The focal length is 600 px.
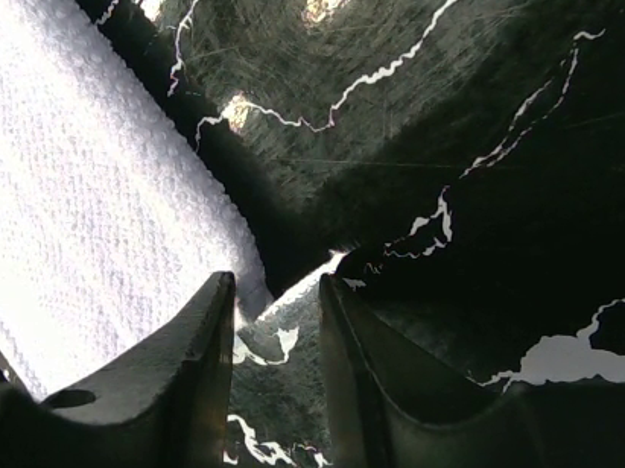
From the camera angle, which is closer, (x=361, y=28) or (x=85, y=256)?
(x=361, y=28)

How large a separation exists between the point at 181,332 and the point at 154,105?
82 millimetres

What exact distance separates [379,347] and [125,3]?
116 millimetres

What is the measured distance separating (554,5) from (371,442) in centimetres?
7.2

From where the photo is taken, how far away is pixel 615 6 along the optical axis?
0.09m

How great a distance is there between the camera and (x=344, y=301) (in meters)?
0.12

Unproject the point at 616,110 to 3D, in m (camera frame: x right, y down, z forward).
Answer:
(0.048, -0.020, 0.095)

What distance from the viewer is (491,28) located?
3.97 inches

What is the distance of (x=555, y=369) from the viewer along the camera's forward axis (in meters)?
0.12

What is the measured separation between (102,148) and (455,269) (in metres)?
0.11

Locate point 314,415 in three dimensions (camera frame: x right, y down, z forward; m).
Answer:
(0.000, 0.055, 0.183)

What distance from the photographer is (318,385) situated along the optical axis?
175 mm

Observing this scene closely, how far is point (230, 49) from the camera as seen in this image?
0.455ft

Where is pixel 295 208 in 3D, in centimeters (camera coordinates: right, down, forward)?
(-0.4, -0.6, 14.9)

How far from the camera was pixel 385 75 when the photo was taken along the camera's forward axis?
117 mm

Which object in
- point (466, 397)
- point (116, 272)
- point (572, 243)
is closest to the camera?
point (466, 397)

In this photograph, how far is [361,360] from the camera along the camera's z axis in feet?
0.29

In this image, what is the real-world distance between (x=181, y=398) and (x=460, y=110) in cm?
7.2

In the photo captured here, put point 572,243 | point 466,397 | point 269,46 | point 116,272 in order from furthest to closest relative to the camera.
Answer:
point 116,272
point 269,46
point 572,243
point 466,397

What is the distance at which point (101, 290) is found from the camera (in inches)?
8.52

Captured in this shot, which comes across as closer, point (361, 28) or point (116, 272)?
point (361, 28)

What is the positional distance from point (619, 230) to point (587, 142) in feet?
0.05

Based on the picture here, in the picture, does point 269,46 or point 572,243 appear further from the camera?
point 269,46
